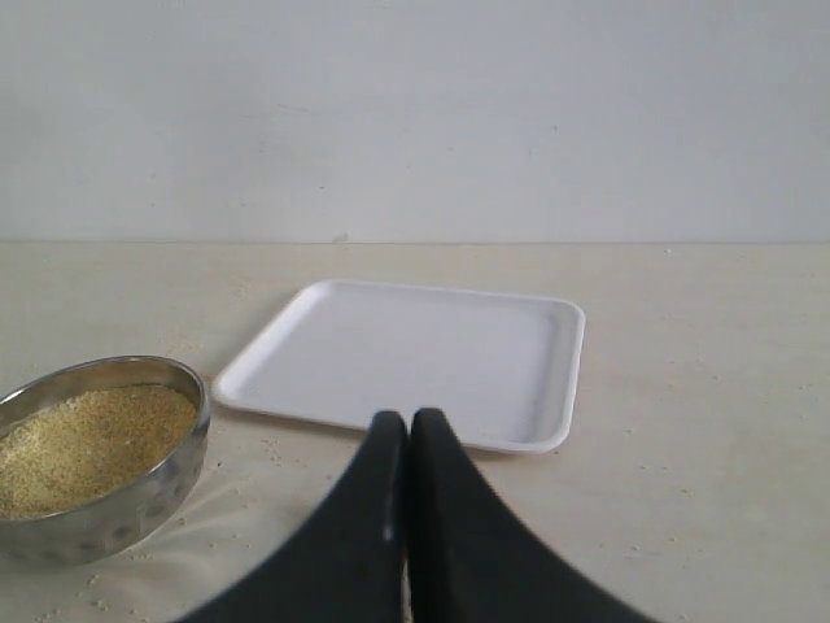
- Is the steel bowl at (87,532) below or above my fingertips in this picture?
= Below
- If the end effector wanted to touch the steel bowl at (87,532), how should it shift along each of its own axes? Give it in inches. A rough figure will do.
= left 6; down 6; forward 6
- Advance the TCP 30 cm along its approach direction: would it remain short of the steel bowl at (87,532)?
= No
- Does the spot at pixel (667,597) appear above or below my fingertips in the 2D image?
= Below
